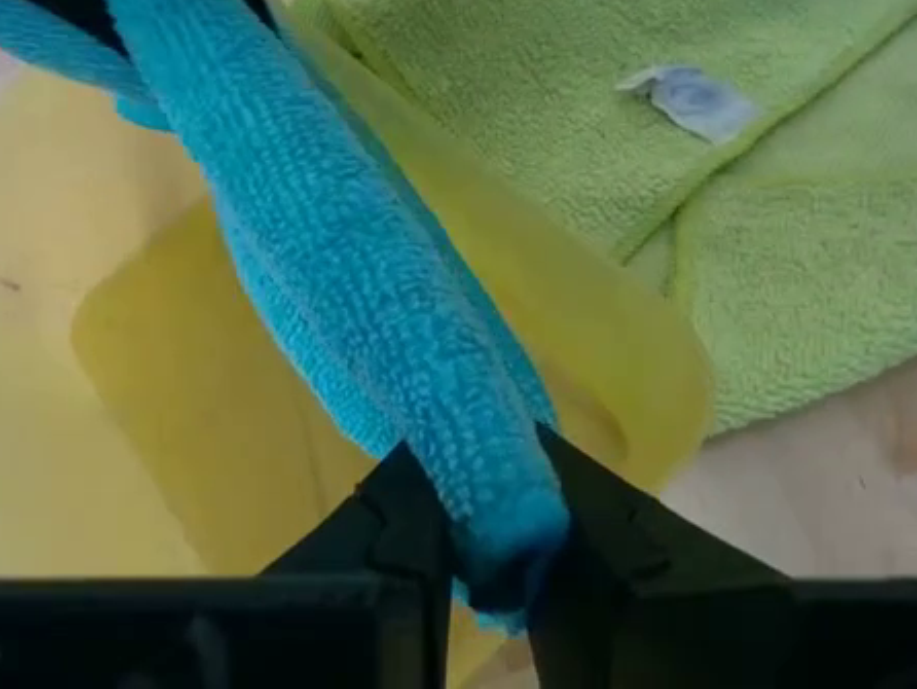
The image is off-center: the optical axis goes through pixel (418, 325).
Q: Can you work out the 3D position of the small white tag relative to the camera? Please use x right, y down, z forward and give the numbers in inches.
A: [3.2, -2.5, 7.5]
